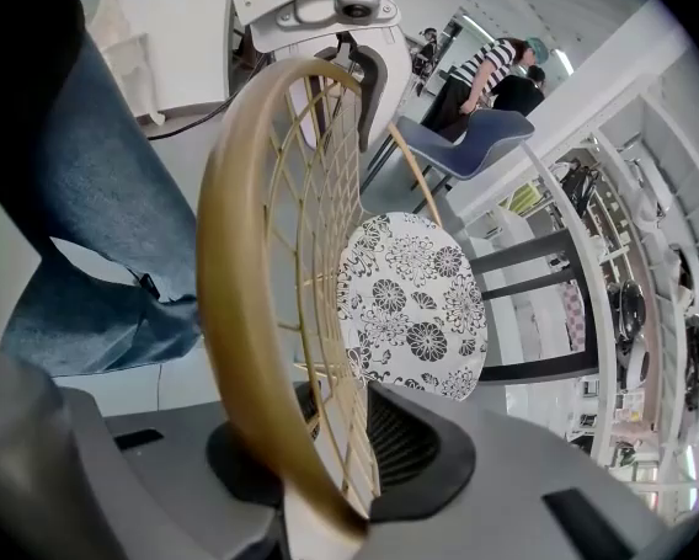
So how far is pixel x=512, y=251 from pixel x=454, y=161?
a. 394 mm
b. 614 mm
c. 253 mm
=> b.
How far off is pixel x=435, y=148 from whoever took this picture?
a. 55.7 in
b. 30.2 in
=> b.
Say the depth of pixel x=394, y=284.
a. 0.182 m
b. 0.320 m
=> b.
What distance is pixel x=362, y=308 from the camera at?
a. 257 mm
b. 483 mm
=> a.
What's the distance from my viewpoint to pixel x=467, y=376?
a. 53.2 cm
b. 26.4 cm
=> b.
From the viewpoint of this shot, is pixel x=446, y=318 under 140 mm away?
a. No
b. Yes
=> a.
